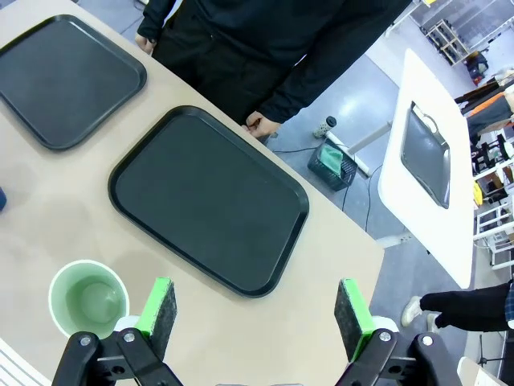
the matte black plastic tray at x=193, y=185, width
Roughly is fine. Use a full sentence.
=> Measured across, the matte black plastic tray at x=193, y=185 comes to 35 centimetres.
